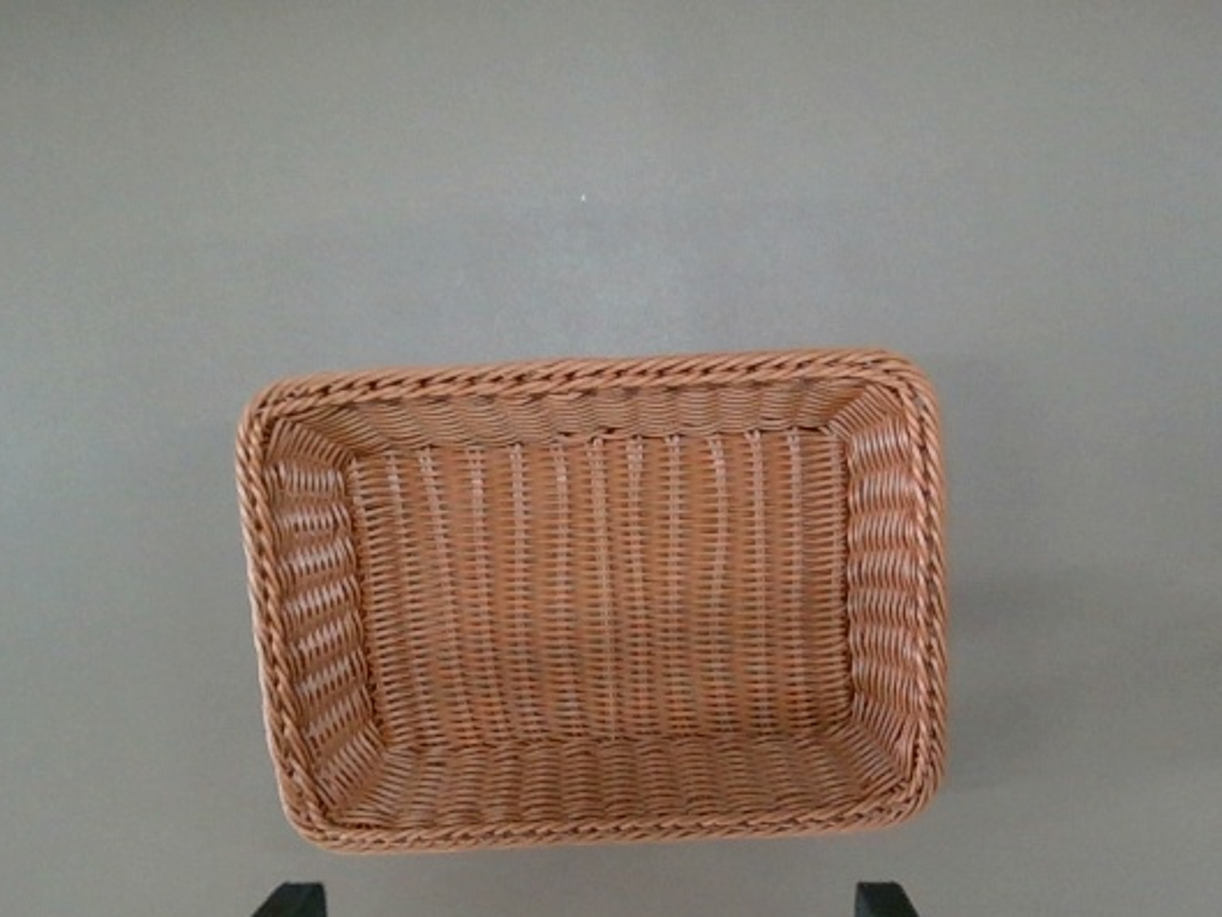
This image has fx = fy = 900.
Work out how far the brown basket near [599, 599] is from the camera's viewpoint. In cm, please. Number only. 50.1
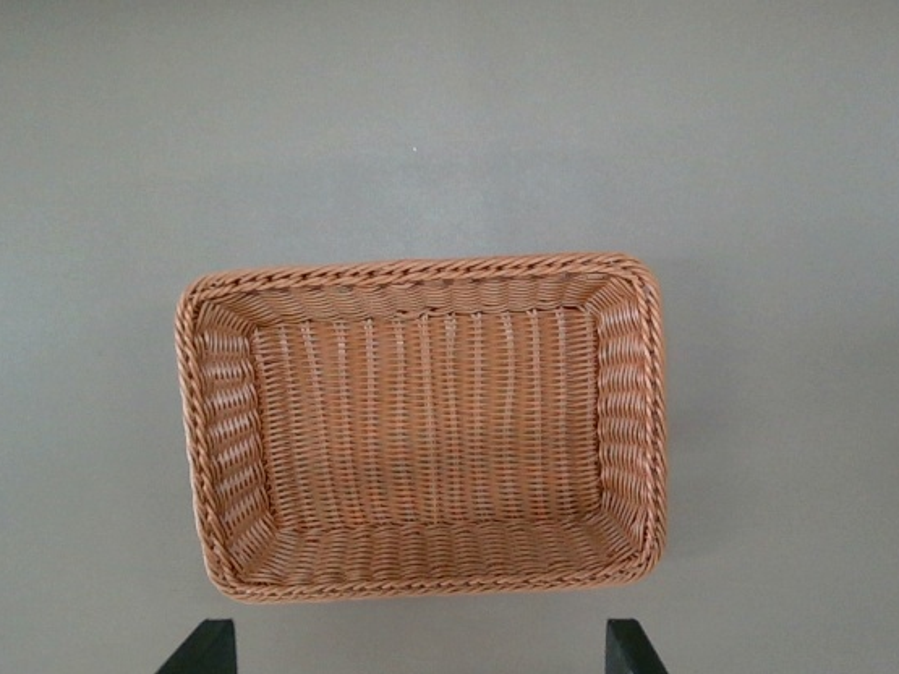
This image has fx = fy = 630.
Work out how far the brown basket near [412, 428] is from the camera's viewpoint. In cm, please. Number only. 50.7
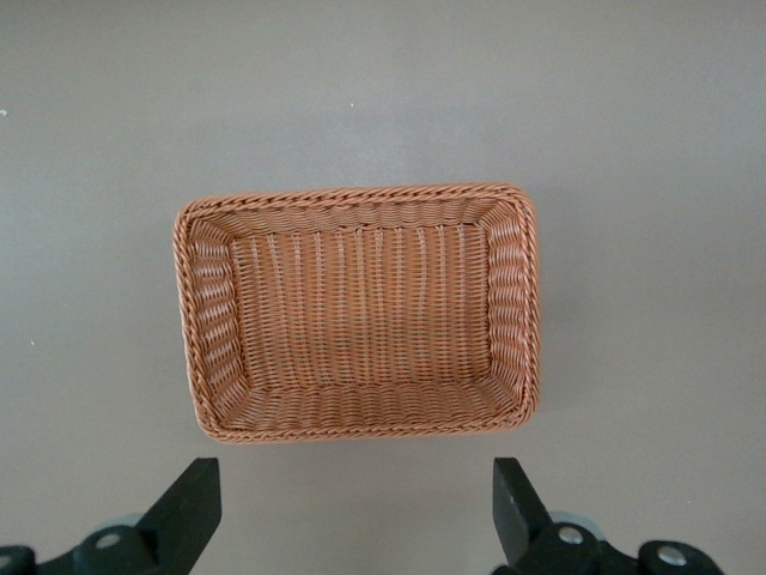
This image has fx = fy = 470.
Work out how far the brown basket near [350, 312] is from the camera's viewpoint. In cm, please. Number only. 50.3
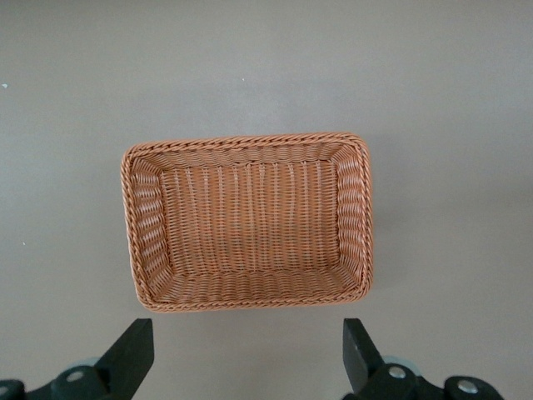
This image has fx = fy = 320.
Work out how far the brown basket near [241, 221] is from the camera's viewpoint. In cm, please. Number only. 50.9
